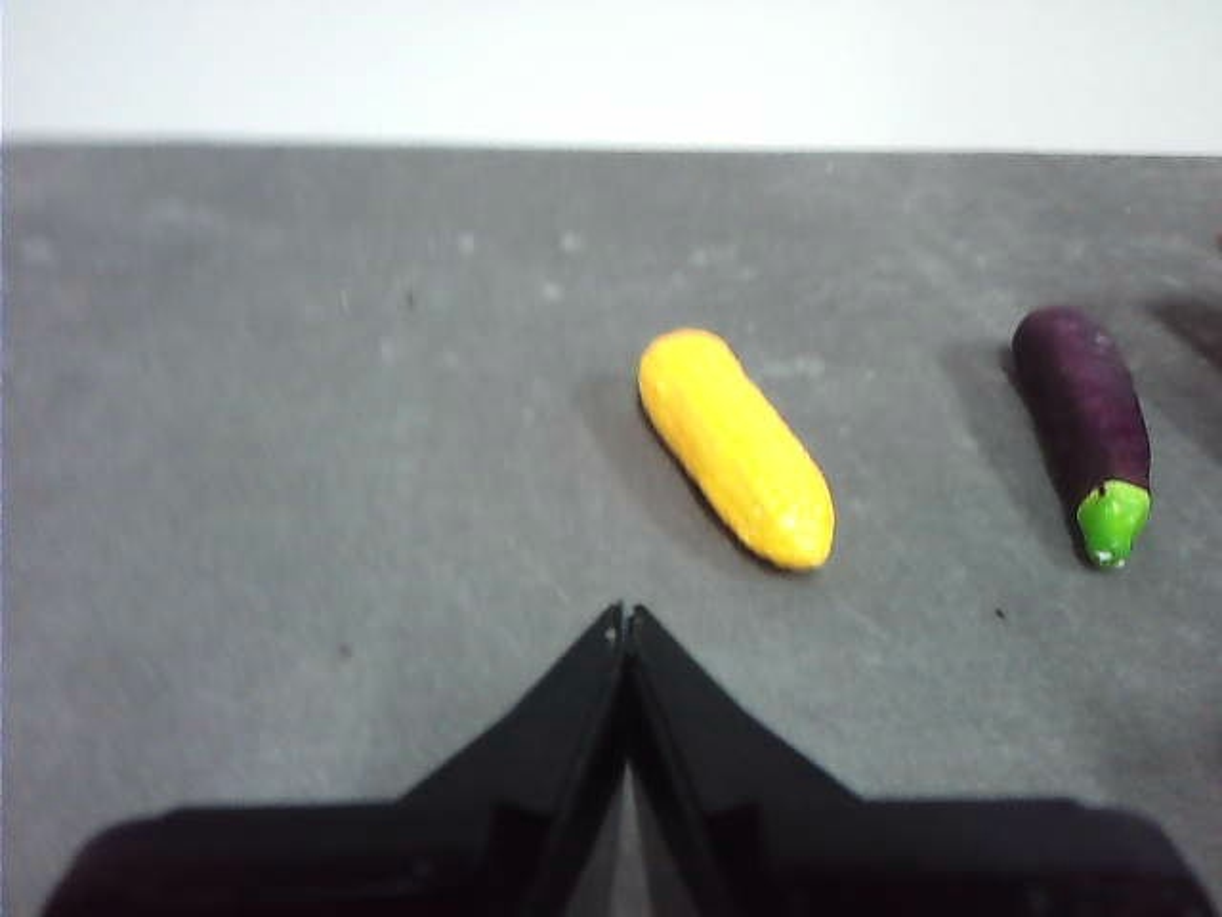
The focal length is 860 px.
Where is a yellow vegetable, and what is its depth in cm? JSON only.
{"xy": [736, 446], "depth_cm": 31.7}
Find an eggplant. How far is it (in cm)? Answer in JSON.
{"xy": [1087, 432], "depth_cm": 35.0}
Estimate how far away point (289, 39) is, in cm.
62.1
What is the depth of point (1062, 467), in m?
0.36
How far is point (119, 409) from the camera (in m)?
0.36
